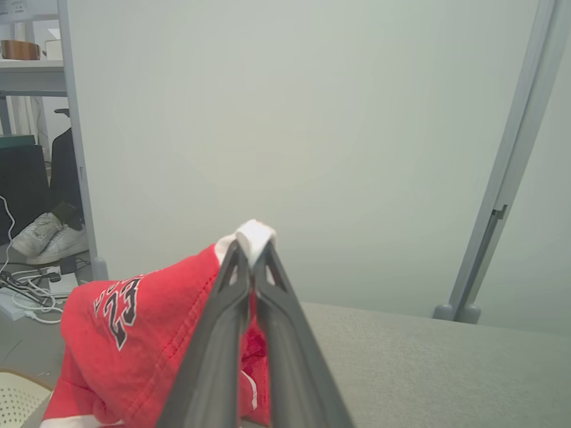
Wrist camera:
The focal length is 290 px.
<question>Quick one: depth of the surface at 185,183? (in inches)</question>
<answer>28.2 in</answer>
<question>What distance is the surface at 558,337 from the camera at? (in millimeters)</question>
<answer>465 mm</answer>
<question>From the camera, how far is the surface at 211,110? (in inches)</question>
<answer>26.0 in</answer>
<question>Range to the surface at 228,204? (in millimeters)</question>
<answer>725 mm</answer>
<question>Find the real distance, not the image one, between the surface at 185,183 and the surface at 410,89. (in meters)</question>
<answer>0.542 m</answer>
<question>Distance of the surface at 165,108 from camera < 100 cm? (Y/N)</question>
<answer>Y</answer>
